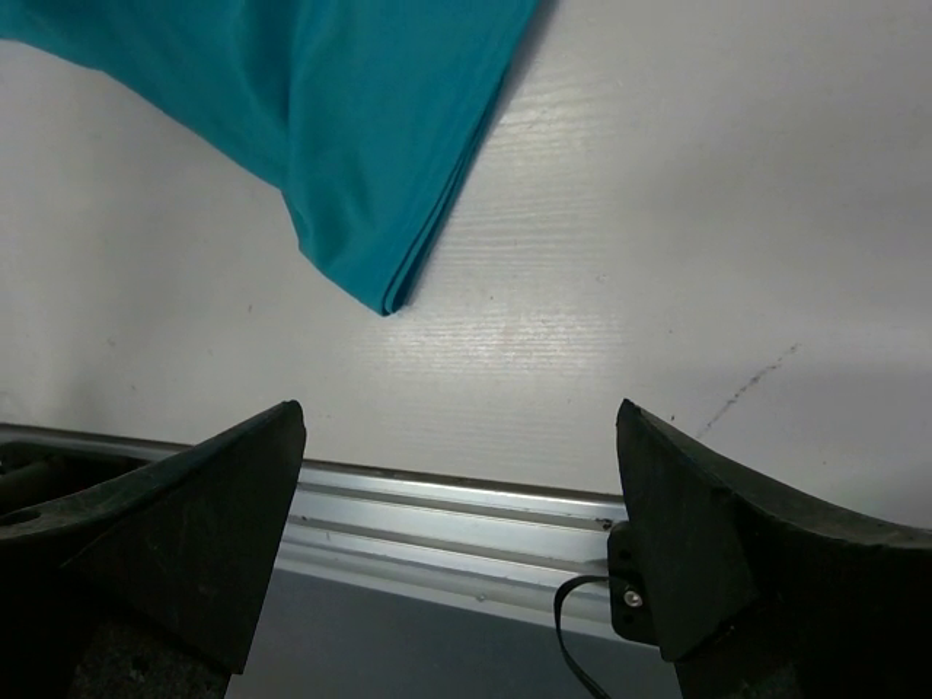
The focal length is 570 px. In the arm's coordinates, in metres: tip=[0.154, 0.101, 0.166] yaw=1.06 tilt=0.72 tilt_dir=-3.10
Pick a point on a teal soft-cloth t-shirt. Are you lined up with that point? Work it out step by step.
Teal soft-cloth t-shirt: pixel (354, 102)
Going straight down, the gripper lands at: (605, 304)
Error right in the image ~ -0.141 m
Error up in the image ~ 0.102 m
Image right, in the arm's axes = (cos(yaw), sin(yaw)) = (cos(1.06), sin(1.06)) = (0.489, 0.872)
Image up, in the arm's axes = (-sin(yaw), cos(yaw)) = (-0.872, 0.489)
Move = error right * image right + error up * image up = -0.141 * (0.489, 0.872) + 0.102 * (-0.872, 0.489) = (-0.158, -0.073) m
Goal = tip + move = (0.154, 0.101) + (-0.158, -0.073) = (-0.004, 0.028) m
Distance to move = sqrt((-0.158)**2 + (-0.073)**2) = 0.174 m
Lined up (within 0.02 m)? 0.174 >= 0.02, so no
